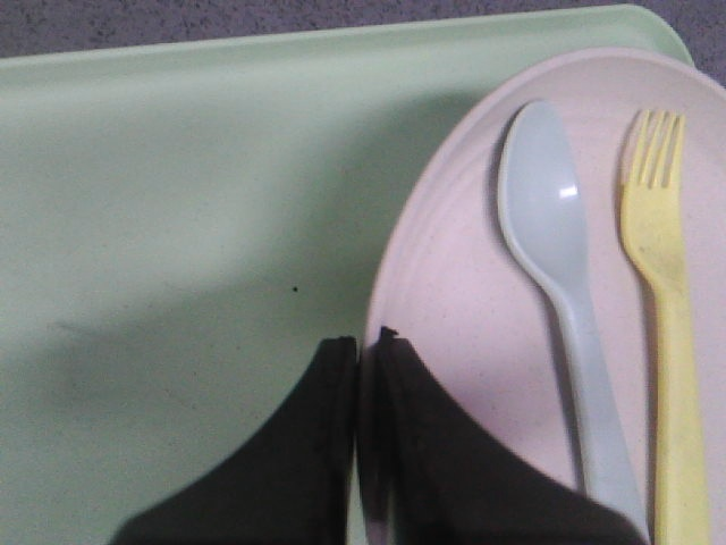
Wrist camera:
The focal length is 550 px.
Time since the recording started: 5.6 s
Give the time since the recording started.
5.6 s
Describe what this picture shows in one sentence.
A pale blue spoon and a yellow fork lie on a light pink plate that rests partly over a pale green tray, with a dark gripper at the bottom of the view.
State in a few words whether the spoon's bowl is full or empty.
Empty
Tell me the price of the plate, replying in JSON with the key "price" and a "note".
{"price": null, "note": "The price can't be told from the photo."}
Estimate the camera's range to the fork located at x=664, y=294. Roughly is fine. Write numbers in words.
Nineteen centimetres
